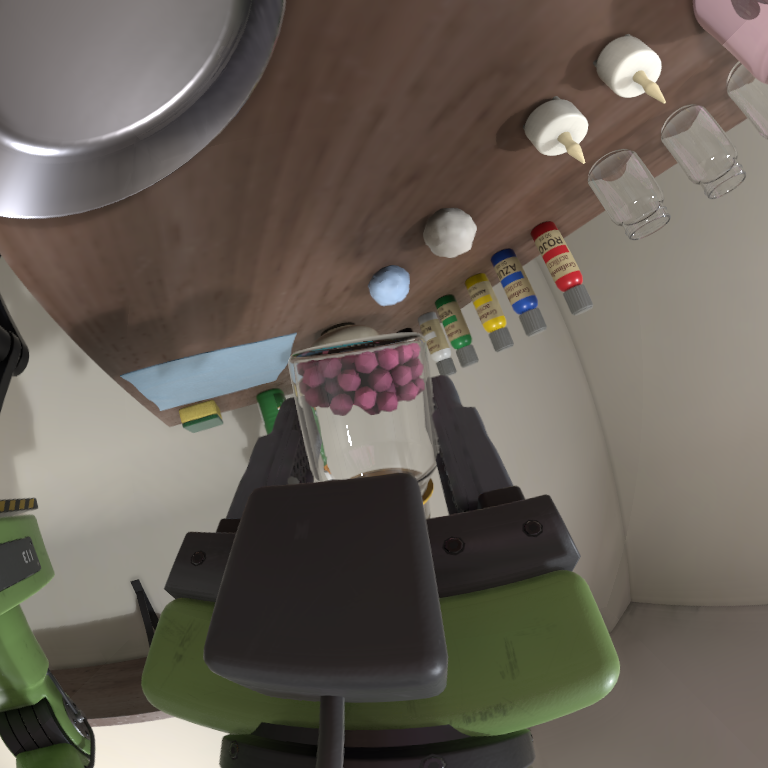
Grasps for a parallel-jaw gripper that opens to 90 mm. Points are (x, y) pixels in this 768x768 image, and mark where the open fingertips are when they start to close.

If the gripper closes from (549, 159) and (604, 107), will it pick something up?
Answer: No

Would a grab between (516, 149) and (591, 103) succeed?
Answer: Yes

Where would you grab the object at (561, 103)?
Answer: [[517, 152], [591, 99]]

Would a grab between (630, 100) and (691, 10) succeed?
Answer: No

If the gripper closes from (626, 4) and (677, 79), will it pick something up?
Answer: No

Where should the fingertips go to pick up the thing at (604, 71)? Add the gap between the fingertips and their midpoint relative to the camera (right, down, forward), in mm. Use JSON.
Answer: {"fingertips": [[595, 97], [658, 33]], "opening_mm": 58, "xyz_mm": [120, -157, 73]}

